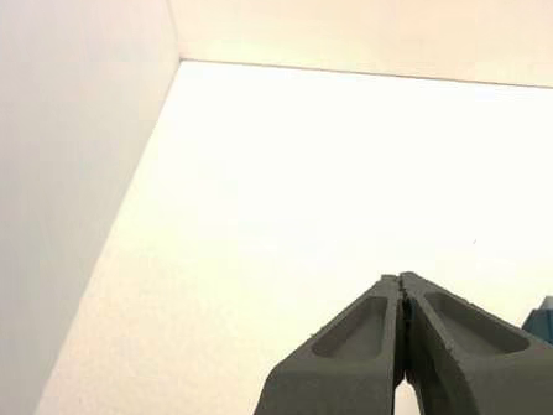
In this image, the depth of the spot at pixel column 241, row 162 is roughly 56.0 cm.
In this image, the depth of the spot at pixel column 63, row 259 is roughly 46.0 cm.
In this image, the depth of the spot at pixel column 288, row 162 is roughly 55.4 cm.
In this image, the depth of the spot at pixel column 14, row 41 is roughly 38.5 cm.
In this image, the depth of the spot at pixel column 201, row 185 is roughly 54.9 cm.
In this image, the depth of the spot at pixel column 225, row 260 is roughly 49.5 cm.
